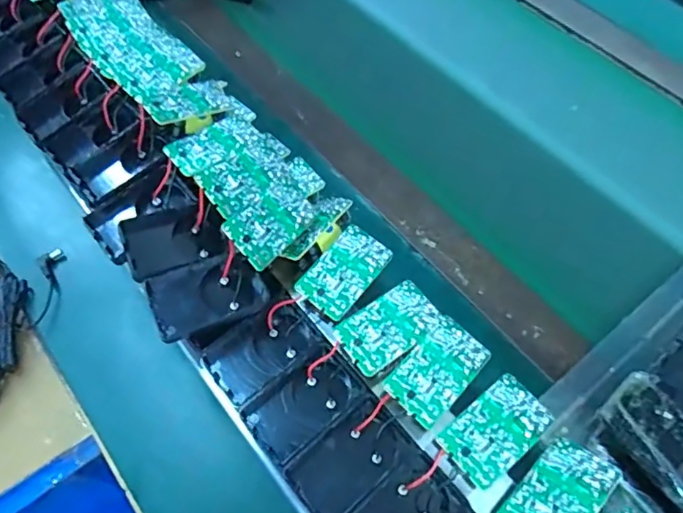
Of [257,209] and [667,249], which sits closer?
[257,209]

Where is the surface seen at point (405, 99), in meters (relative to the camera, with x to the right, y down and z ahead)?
(0.073, -0.181, 0.602)

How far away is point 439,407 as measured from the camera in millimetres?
306

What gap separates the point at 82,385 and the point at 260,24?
1.478 feet

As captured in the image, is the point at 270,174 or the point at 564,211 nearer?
the point at 270,174

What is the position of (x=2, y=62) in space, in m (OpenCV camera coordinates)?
(-0.288, -0.165, 0.423)

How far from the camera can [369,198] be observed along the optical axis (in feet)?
1.592

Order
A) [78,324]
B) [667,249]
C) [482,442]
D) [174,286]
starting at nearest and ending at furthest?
1. [482,442]
2. [174,286]
3. [78,324]
4. [667,249]

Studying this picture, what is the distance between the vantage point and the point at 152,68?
1.298 ft

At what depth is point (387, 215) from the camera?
476mm

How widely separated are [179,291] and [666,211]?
1.460ft

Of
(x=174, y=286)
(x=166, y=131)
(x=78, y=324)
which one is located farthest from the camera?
(x=78, y=324)

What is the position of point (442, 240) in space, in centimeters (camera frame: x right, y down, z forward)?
(8.9, -1.4, 46.6)

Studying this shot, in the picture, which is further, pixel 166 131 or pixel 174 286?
pixel 166 131

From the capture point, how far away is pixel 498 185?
1.838 feet

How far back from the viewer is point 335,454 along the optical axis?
1.053 feet

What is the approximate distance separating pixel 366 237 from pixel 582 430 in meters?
0.209

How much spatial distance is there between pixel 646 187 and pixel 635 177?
14 millimetres

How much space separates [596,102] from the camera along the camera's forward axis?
572 mm

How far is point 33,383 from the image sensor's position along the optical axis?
0.397 m

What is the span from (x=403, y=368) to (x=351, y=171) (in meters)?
0.246

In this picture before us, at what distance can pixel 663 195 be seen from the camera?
0.510 metres

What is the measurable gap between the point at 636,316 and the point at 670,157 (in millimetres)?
200
